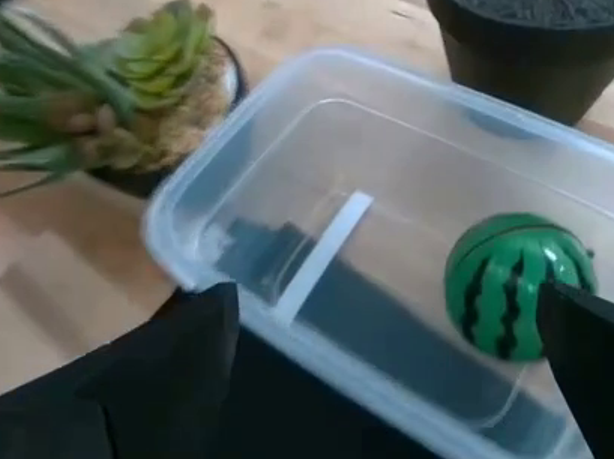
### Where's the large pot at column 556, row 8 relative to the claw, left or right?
right

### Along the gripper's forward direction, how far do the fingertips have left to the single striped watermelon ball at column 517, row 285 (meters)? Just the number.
0.063

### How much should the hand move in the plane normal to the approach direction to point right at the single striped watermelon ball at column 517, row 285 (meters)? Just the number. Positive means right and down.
(0.052, 0.031)

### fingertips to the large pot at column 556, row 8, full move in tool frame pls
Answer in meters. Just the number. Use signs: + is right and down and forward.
(0.080, -0.068, 0.135)

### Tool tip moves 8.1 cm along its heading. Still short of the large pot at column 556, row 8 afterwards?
Yes

